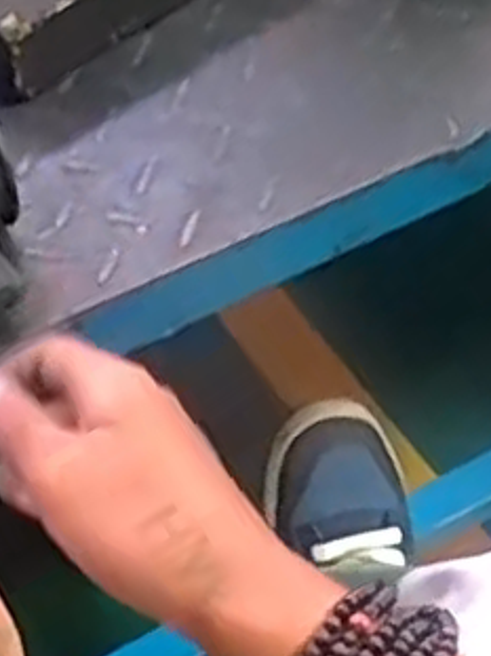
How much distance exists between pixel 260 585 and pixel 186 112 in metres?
0.28

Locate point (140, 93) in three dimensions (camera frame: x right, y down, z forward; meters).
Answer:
(-0.051, -0.110, 0.608)

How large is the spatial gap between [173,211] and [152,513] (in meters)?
0.20

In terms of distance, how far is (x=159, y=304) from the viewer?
54.3cm

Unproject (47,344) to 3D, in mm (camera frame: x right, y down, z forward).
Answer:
(-74, 6, 461)

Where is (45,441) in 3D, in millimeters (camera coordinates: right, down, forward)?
(-68, 38, 415)

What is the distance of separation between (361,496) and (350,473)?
0.02 metres

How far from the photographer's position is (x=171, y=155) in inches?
22.75

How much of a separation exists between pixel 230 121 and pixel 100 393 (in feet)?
0.67

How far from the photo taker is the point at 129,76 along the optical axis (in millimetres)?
616

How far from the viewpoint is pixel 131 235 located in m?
0.55

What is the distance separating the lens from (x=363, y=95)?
1.983 ft

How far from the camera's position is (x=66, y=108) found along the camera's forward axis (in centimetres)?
60.0

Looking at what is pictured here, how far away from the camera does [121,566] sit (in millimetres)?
389

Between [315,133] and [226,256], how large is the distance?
0.252ft

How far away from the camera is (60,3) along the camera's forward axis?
22.95 inches

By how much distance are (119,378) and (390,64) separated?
0.26m

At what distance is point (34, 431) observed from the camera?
42.0 cm
